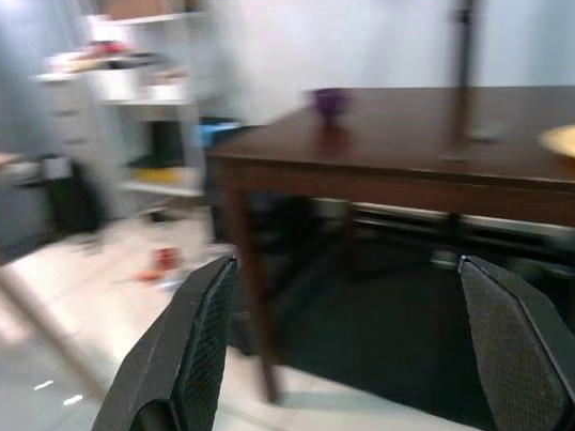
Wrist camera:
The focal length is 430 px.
Check whether the width of the purple cup is under 0.04 metres. Yes or no?
no

How far is the purple cup from where the picture was taken? [m] Reply in plain English.
It's roughly 0.908 metres from the lens.

